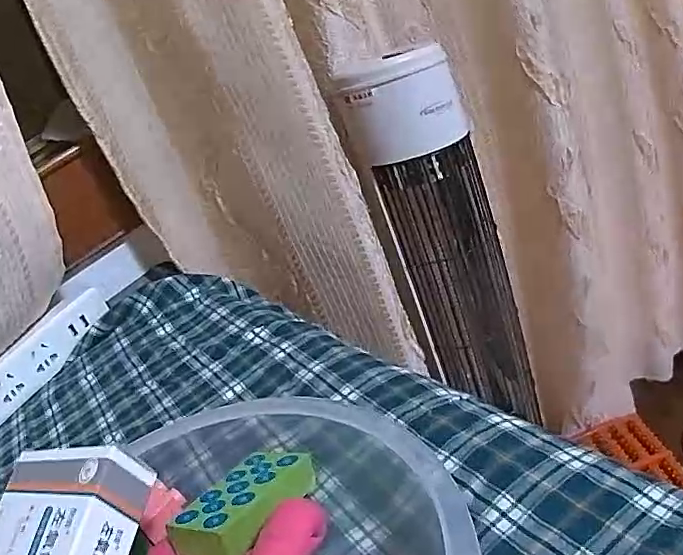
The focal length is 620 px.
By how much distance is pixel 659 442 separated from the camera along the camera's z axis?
966 mm

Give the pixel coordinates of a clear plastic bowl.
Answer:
[458, 516]

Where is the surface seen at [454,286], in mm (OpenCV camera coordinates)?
(124, 9, 677)

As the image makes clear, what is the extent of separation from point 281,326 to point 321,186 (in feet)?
0.649

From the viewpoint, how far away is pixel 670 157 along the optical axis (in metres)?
0.983

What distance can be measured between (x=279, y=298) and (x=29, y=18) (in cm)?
40.7

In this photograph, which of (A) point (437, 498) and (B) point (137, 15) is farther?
(B) point (137, 15)

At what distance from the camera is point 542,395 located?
975 mm

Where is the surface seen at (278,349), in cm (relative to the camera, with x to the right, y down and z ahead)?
(-3.8, 4.3, 36.7)

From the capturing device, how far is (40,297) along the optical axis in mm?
502

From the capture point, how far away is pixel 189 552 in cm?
17.4

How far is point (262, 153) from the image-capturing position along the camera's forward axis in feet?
1.830

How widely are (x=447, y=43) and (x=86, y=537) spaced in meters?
0.754

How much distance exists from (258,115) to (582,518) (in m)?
0.448

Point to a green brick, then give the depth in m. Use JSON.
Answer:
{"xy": [243, 506], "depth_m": 0.194}

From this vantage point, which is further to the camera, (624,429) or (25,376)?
(624,429)

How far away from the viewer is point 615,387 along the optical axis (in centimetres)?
99.0

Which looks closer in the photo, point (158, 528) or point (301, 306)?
point (158, 528)

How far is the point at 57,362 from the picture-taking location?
51.3 centimetres
